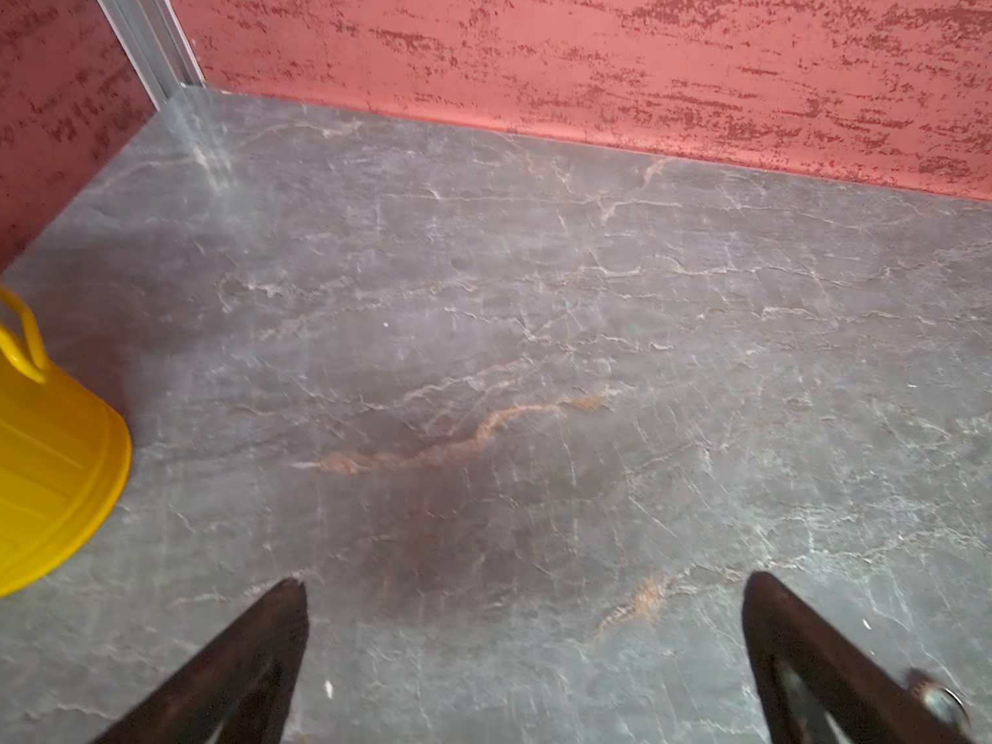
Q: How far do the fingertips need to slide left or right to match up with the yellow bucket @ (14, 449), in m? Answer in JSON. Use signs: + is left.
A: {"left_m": 0.187}
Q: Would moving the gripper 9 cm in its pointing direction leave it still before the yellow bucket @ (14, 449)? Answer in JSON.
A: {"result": false}
